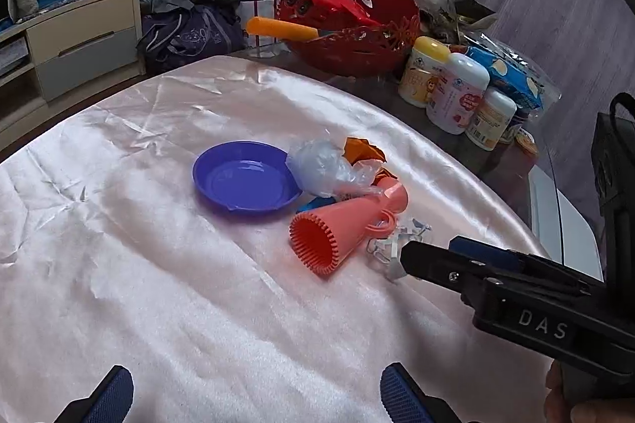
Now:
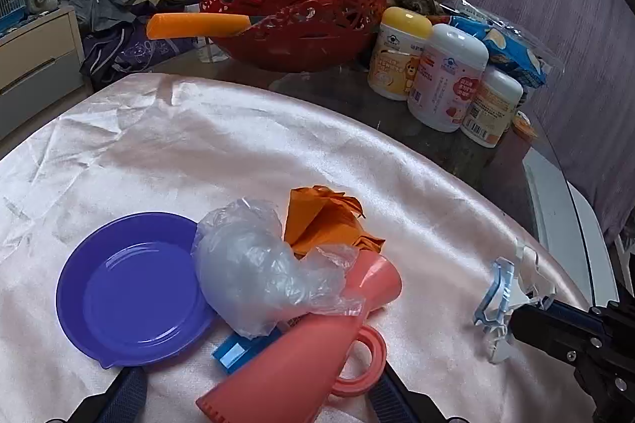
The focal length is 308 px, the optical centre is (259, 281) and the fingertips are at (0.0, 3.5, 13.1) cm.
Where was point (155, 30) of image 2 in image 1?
[253, 27]
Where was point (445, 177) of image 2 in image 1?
[440, 152]
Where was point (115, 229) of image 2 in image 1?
[232, 145]
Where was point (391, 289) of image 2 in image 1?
[401, 201]
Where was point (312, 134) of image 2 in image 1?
[356, 116]
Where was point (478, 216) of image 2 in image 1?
[461, 178]
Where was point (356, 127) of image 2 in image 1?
[384, 115]
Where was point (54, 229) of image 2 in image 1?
[177, 141]
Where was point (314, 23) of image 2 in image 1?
[364, 42]
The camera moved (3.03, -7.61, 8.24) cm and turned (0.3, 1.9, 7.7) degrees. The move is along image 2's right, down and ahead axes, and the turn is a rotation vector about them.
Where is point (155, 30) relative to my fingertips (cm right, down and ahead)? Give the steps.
In image 1: (253, 27)
Lens distortion: too large to triangulate
Depth by eye ≈ 17.0 cm
Right of the camera ≈ -8.1 cm
Down from the camera ≈ -19.7 cm
Offset = (right, down, depth) - fingertips = (-8.1, -19.7, 17.0) - (0.0, 3.5, 13.1) = (-8.1, -23.2, 3.9) cm
Between the fingers? no
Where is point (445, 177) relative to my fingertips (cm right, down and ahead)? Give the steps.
In image 1: (440, 152)
Lens distortion: too large to triangulate
Depth by eye ≈ 15.8 cm
Right of the camera ≈ 11.5 cm
Down from the camera ≈ -6.4 cm
Offset = (right, down, depth) - fingertips = (11.5, -6.4, 15.8) - (0.0, 3.5, 13.1) = (11.5, -9.9, 2.7) cm
Between the fingers? no
